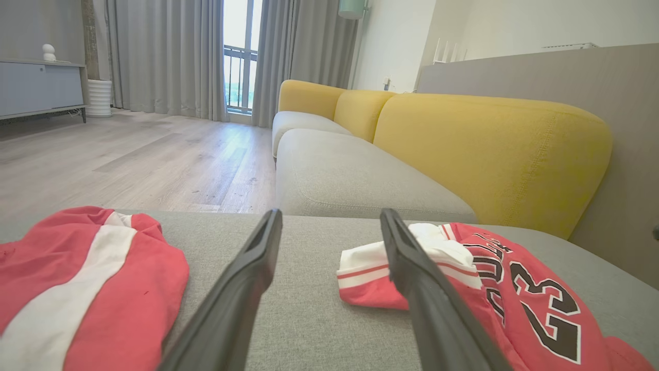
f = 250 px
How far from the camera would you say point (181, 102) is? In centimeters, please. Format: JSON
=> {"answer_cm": 317.2}
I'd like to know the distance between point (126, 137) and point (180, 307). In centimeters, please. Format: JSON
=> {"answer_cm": 233.9}
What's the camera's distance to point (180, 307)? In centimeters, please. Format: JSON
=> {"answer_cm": 21.4}
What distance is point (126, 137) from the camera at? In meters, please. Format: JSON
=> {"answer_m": 1.939}
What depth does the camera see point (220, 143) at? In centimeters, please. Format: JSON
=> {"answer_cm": 226.9}
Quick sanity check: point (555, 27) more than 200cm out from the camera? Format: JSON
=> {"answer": false}
